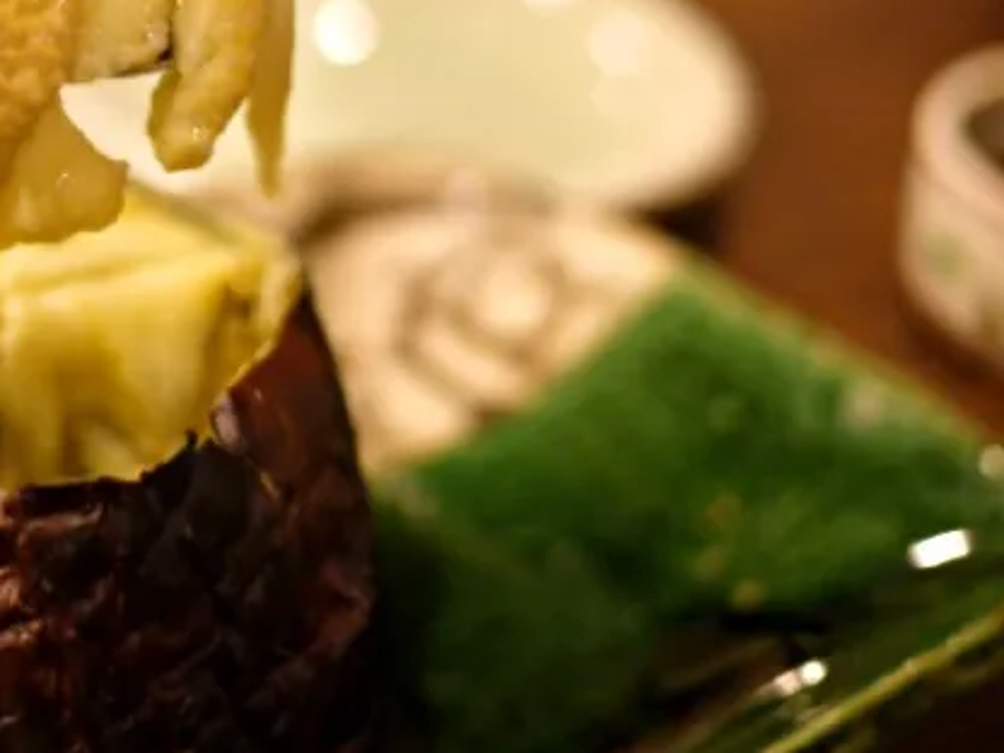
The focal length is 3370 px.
Tell me how far into the scene the white ceramic dish seen at (491,56) sits, measured from the camera. In cm, please. No need to be exact.
Approximately 56 centimetres

In this picture, how far from the camera is the whole roasted eggplant seen at (6,623)? In cm, please. No need to be exact.
Approximately 33 centimetres

